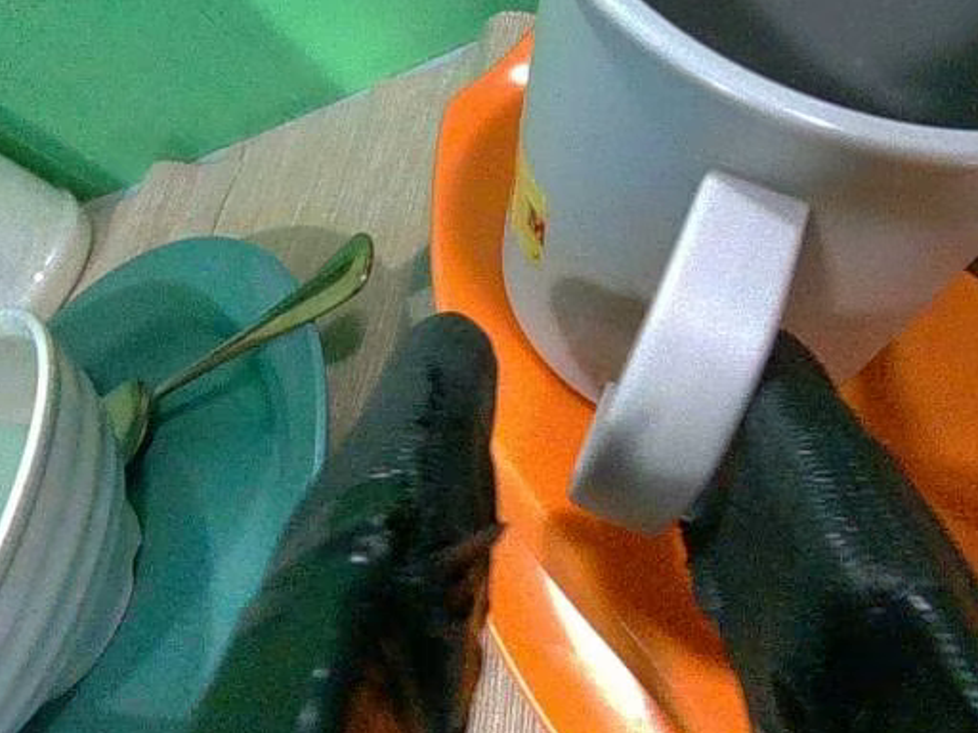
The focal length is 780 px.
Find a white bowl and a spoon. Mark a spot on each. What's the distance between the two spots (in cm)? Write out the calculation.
White bowl: at (44, 606), depth ≈ 18.7 cm
Spoon: at (128, 405), depth ≈ 26.0 cm
Difference in the image plane ≈ 4.2 cm
Depth difference = 26.0 - 18.7 = 7.3 cm
Total distance = sqrt(difference in the image plane^2 + depth difference^2) = sqrt(4.2^2 + 7.3^2) = 8.4 cm
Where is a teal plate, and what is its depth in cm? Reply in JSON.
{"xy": [232, 459], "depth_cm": 23.3}
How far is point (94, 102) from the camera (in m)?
0.343
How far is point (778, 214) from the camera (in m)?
0.083
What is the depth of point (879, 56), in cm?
14.2
